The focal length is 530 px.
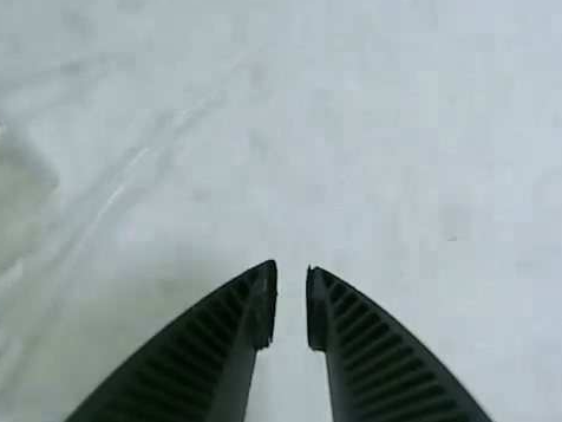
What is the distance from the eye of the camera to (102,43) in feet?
0.698

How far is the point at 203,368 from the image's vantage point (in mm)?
101

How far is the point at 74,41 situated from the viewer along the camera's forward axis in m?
0.213

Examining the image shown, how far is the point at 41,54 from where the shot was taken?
21.1 cm

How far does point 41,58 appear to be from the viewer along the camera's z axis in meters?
0.211

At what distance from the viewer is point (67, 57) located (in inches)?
8.32

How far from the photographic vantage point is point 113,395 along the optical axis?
9.5 cm

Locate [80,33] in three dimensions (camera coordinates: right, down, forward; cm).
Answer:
(-7.7, -6.8, 21.3)

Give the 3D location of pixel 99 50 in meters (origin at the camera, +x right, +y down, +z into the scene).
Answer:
(-0.069, -0.062, 0.212)

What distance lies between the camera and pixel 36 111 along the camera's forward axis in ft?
0.678

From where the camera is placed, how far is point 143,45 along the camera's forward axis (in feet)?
0.699
